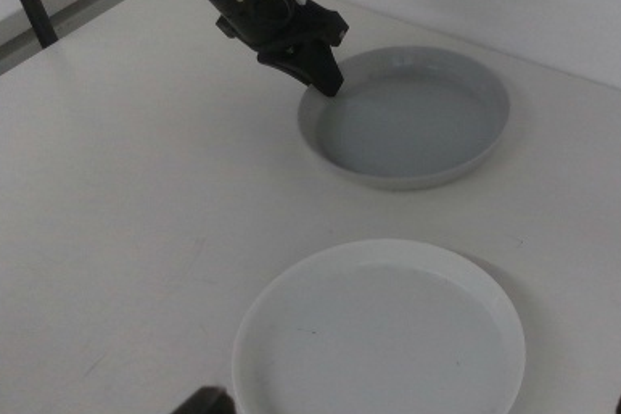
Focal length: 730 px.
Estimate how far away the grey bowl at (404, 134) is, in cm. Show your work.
True span: about 18.1 cm
Edge pixels: (298, 118), (507, 118)
Span in the image = 507 - 298 = 209 px
Depth = focal length * true span / span in the image = 730 * 18.1 / 209 = 63.2 cm
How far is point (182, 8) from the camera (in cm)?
80.4
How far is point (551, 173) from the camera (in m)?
0.583
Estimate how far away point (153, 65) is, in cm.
73.2
